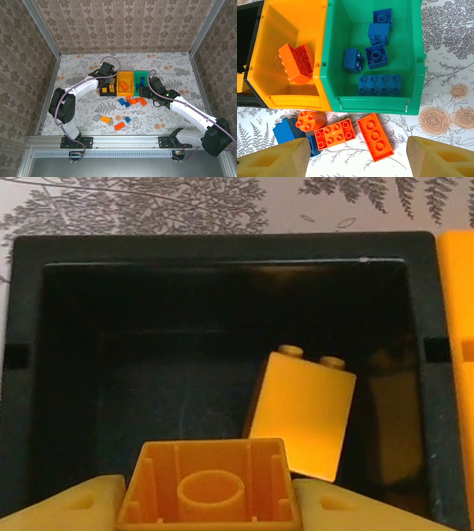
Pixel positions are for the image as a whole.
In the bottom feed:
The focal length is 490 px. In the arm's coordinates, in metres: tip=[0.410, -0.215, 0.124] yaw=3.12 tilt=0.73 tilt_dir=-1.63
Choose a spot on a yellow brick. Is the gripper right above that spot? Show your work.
Yellow brick: at (208, 488)
Spot straight below the gripper: (209, 503)
Error right in the image ≈ 0.000 m
Error up in the image ≈ 0.003 m
Image right, in the arm's axes = (cos(yaw), sin(yaw)) = (cos(3.12), sin(3.12)) = (-1.000, 0.022)
Image up, in the arm's axes = (-sin(yaw), cos(yaw)) = (-0.022, -1.000)
Move = error right · image right + error up · image up = 0.000 · (-1.000, 0.022) + 0.003 · (-0.022, -1.000) = (0.000, -0.003) m
Target = tip + move = (0.410, -0.215) + (0.000, -0.003) = (0.410, -0.218) m
Distance to move = √(0.000² + (-0.003)²) = 0.003 m
Lined up (within 0.02 m)? 0.003 < 0.02, so yes
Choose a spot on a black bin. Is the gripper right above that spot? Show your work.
Black bin: at (221, 249)
Spot straight below the gripper: (209, 503)
Error right in the image ≈ 0.006 m
Error up in the image ≈ 0.065 m
Image right, in the arm's axes = (cos(yaw), sin(yaw)) = (cos(3.12), sin(3.12)) = (-1.000, 0.022)
Image up, in the arm's axes = (-sin(yaw), cos(yaw)) = (-0.022, -1.000)
Move = error right · image right + error up · image up = 0.006 · (-1.000, 0.022) + 0.065 · (-0.022, -1.000) = (-0.007, -0.065) m
Target = tip + move = (0.410, -0.215) + (-0.007, -0.065) = (0.403, -0.280) m
Distance to move = √((-0.007)² + (-0.065)²) = 0.065 m
Lined up (within 0.02 m)? 0.065 ≥ 0.02, so no
